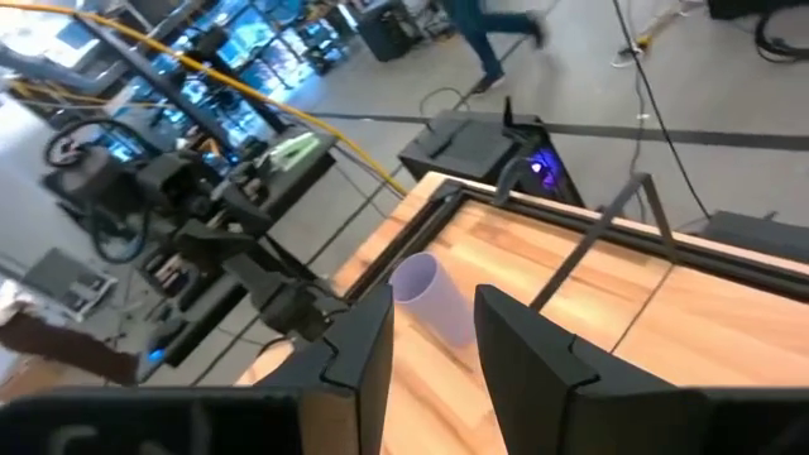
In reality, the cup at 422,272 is 6.0 cm wide.
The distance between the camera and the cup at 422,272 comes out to 54.8 cm.
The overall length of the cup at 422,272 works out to 14.6 cm.
